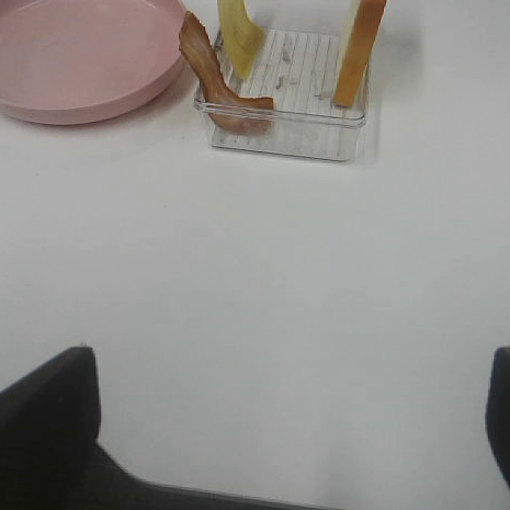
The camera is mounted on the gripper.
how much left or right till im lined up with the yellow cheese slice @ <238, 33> Left 4.1 centimetres.
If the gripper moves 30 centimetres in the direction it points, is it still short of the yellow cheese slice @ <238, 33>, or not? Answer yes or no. Yes.
